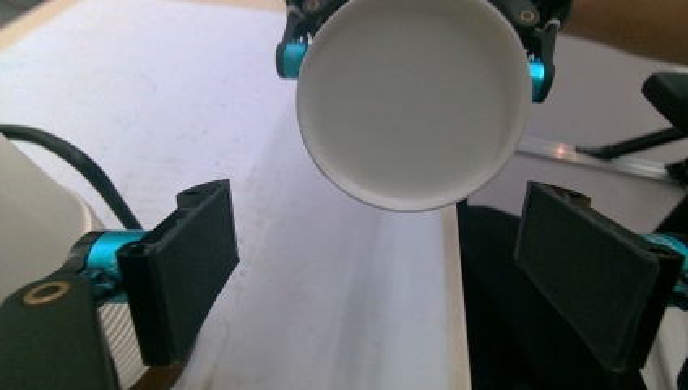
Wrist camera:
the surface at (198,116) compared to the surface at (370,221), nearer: surface at (370,221)
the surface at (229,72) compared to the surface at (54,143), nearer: surface at (54,143)
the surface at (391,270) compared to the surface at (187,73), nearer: surface at (391,270)
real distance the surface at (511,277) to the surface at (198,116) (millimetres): 363
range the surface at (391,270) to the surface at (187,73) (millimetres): 320
